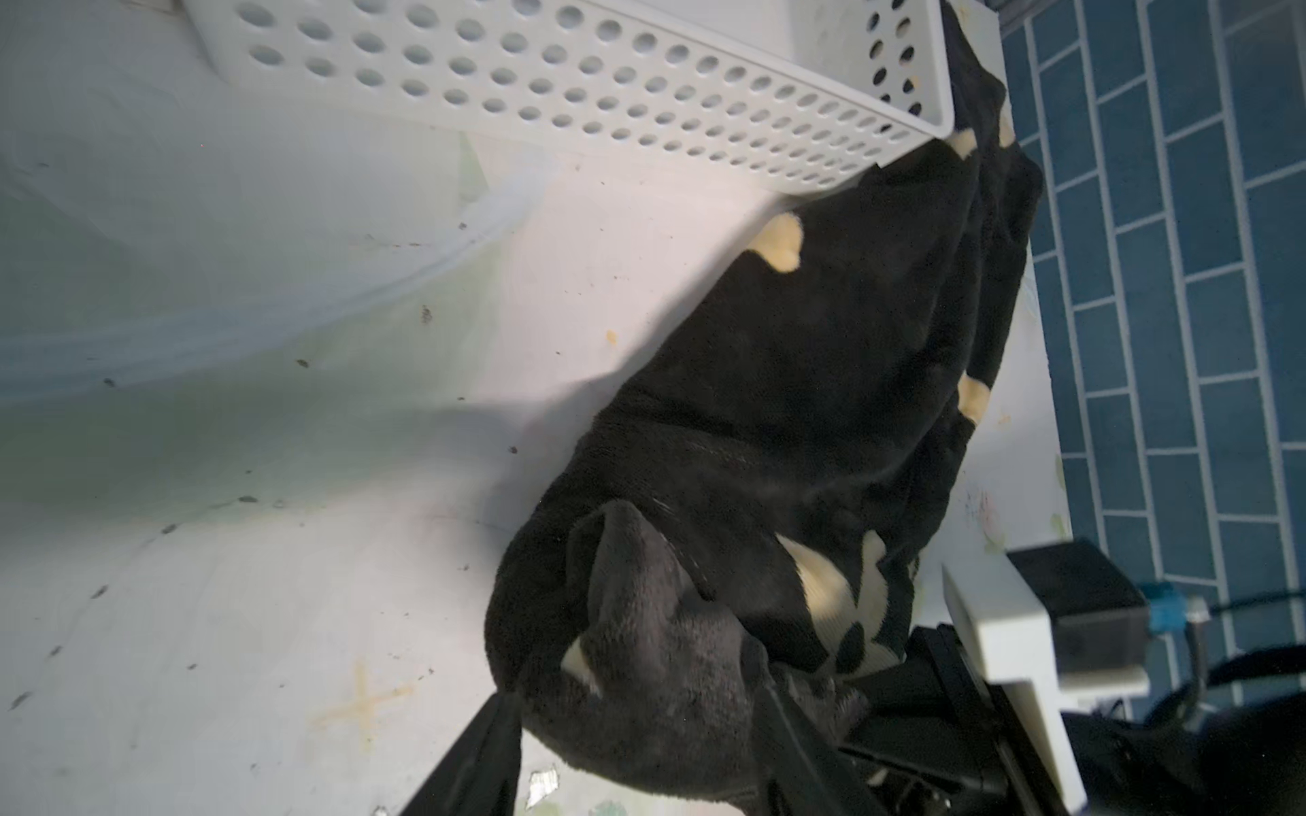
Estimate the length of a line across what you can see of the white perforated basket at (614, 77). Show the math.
True size ≈ 29.4 cm
Edges: (305, 96), (950, 96)
Size in the image = 950 − 305 = 645 px
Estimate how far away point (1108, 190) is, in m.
0.471
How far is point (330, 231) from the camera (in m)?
0.173
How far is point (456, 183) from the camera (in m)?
0.196
